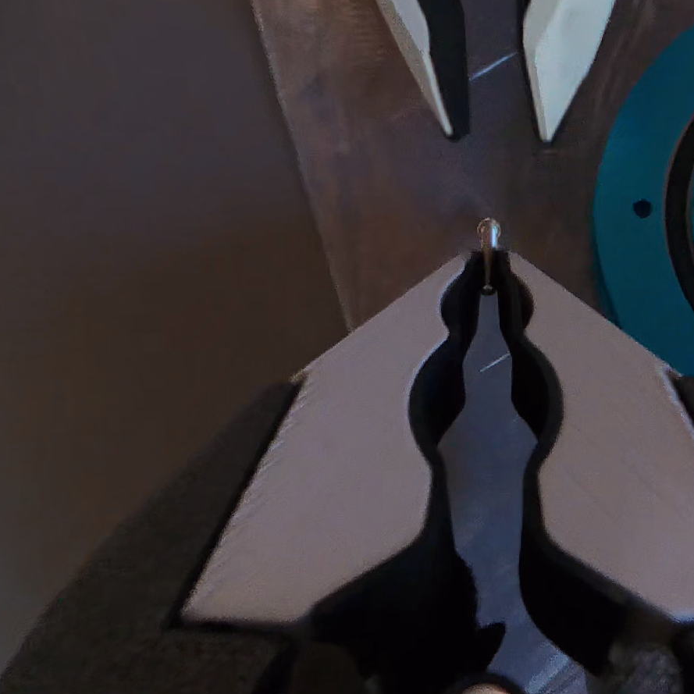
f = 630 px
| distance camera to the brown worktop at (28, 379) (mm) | 204 |
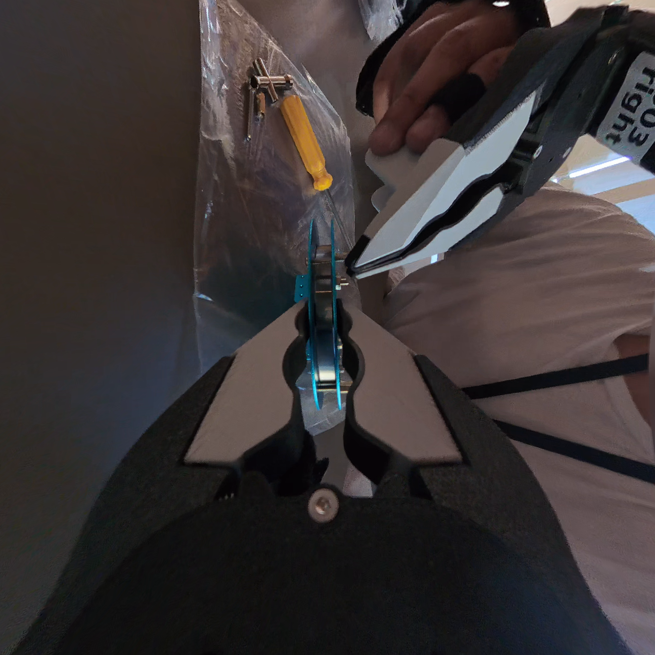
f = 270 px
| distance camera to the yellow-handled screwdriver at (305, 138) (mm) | 224 |
